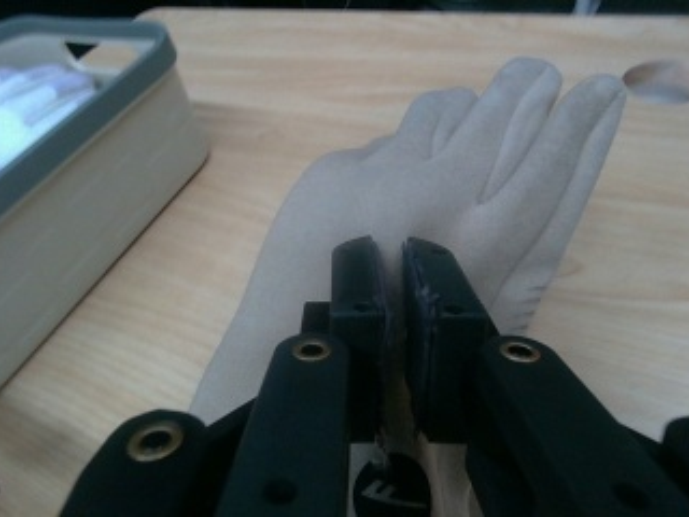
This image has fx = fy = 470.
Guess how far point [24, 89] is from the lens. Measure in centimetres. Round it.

Approx. 31 cm.

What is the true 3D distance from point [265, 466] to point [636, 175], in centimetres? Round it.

Approx. 27 cm.

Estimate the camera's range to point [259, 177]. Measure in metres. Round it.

Approx. 0.32 m.

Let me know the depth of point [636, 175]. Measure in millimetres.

Approx. 254 mm.

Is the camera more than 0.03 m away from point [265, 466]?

Yes.

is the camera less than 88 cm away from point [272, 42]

Yes.

